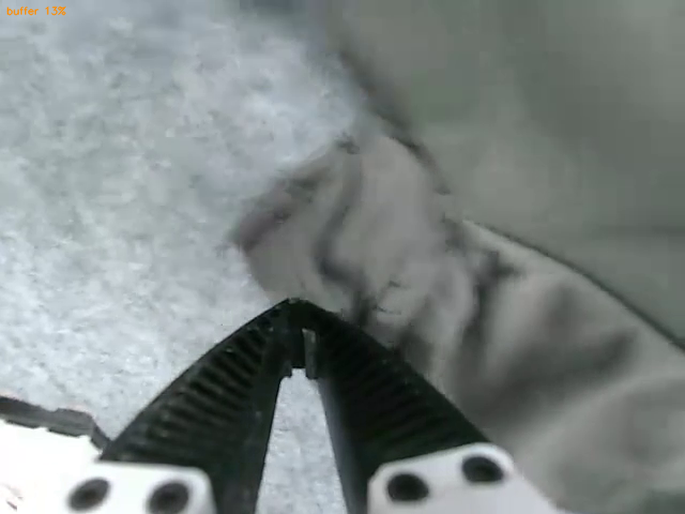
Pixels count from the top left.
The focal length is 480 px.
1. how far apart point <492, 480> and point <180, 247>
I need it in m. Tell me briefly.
~0.087 metres
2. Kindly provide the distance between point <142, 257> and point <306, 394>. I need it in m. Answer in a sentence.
That's roughly 0.062 metres.
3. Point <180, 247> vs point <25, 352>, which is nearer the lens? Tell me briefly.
Closer: point <180, 247>
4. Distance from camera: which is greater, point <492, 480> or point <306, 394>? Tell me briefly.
Point <306, 394>, I'd say.
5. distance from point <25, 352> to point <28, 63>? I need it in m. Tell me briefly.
0.093 metres or so.
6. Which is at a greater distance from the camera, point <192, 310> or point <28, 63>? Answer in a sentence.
I'd go with point <192, 310>.
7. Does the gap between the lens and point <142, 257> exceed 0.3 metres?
no
